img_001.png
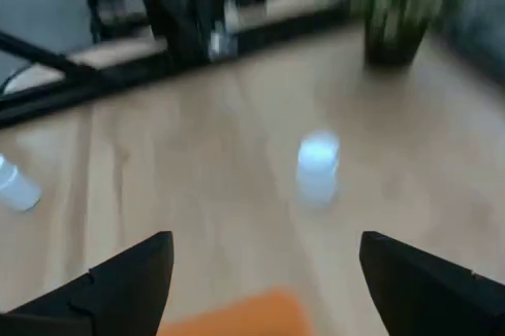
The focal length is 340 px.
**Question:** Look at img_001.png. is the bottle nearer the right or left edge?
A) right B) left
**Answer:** B) left

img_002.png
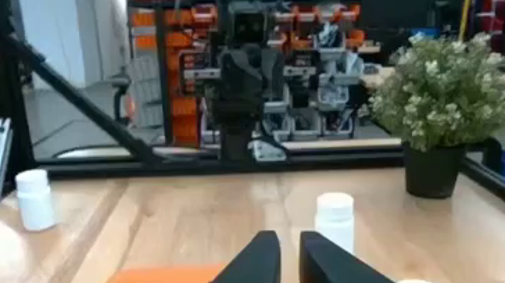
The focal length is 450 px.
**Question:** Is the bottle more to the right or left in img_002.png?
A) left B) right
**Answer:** B) right

